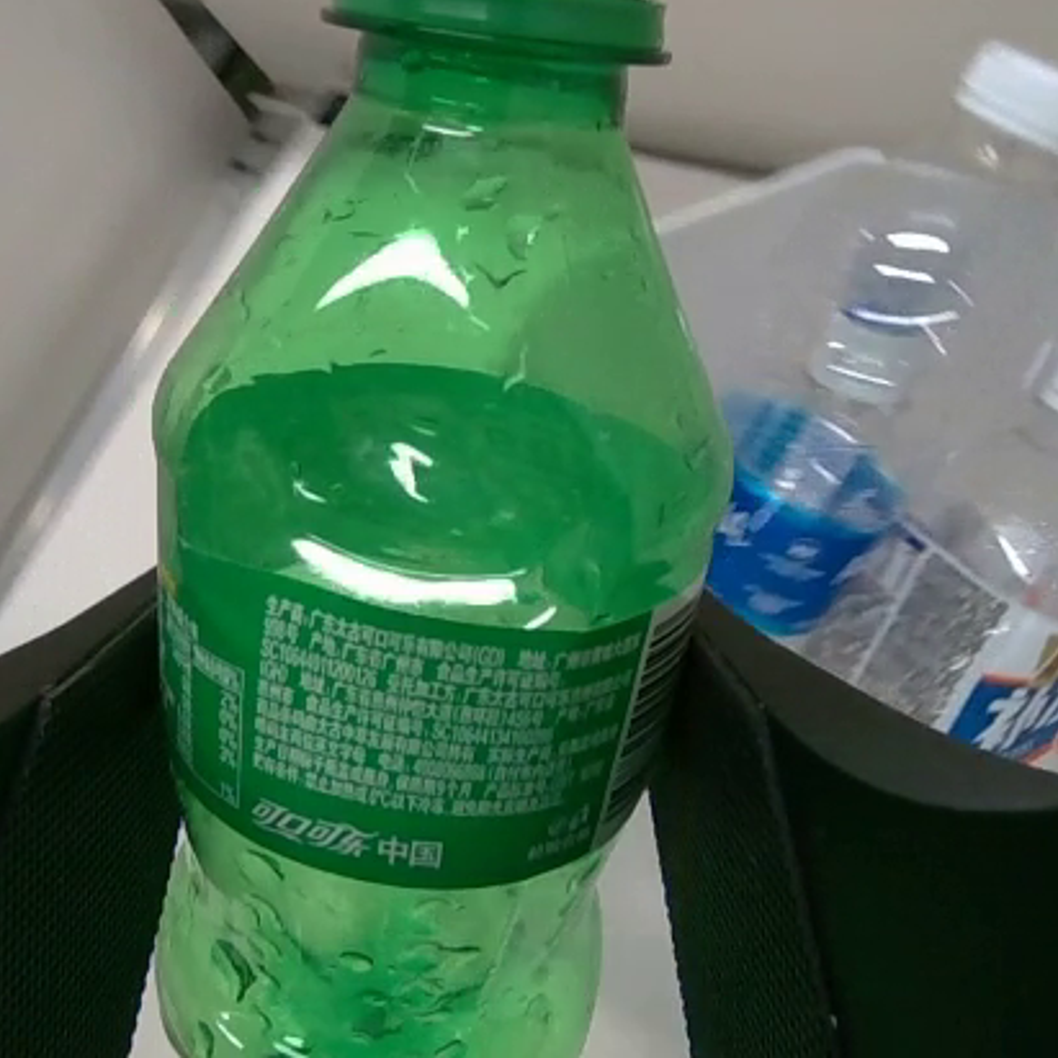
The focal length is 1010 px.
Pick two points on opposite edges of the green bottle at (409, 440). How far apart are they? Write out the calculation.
Actual size: about 5.7 cm
Edges: (155, 440), (727, 440)
Size in pixels = 727 - 155 = 572 px
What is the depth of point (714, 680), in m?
0.101
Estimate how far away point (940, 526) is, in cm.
26.5
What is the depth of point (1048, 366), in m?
0.237
